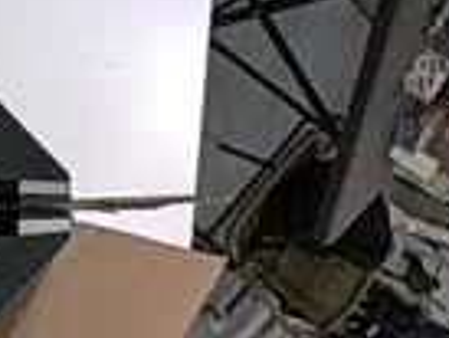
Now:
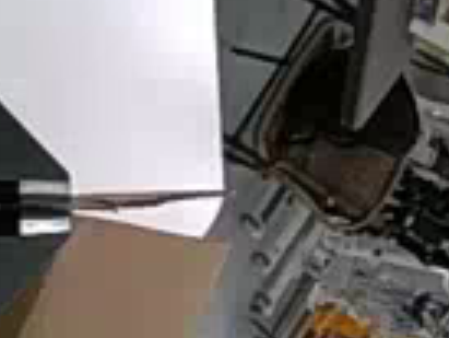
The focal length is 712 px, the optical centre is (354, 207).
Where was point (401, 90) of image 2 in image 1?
[377, 208]
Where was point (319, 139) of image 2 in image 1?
[291, 245]
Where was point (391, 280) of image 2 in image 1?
out of view
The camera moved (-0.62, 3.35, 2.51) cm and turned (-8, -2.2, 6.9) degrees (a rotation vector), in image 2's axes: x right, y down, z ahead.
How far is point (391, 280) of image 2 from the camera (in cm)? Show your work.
In image 1: out of view, so can't triangulate
Estimated depth ≈ 518.7 cm
